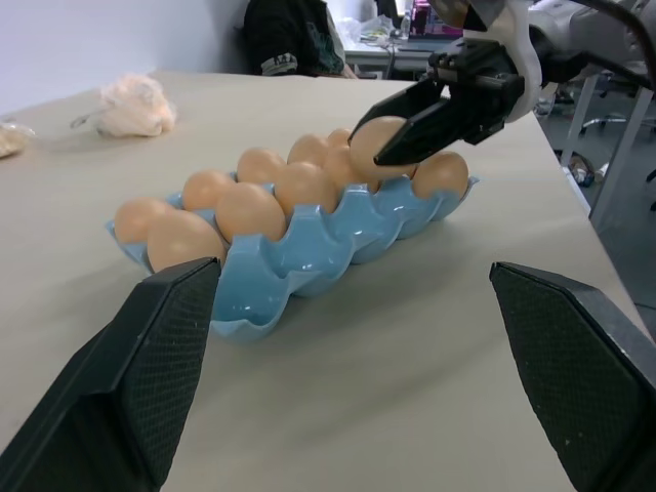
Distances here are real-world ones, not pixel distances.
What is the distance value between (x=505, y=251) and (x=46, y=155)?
0.51 m

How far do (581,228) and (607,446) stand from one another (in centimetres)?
28.3

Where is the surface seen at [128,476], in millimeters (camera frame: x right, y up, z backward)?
(-31, -35, -62)

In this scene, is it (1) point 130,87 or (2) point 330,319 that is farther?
(1) point 130,87

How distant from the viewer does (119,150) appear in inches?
18.94

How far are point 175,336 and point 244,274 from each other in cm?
13.2

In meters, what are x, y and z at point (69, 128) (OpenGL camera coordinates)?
(-0.358, 0.168, -0.556)

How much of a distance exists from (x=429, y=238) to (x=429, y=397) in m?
0.13

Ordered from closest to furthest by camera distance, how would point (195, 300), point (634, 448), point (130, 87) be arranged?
point (634, 448), point (195, 300), point (130, 87)

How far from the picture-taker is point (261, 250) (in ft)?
0.69

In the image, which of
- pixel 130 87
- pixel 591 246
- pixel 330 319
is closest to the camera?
pixel 330 319

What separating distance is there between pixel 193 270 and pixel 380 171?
18.0 cm

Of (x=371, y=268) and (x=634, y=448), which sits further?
(x=371, y=268)

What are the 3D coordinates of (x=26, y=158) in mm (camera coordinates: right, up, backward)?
(-347, 105, -461)

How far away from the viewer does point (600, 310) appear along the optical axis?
2.73 inches

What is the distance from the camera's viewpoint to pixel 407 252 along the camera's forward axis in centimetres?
27.2

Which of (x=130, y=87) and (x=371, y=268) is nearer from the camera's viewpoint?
(x=371, y=268)

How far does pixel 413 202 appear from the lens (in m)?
0.26

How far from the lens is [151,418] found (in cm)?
6.5

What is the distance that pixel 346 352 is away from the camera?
0.656 ft

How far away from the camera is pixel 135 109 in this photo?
49.4 centimetres

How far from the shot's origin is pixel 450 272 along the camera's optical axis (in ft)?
0.84

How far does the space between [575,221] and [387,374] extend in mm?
217
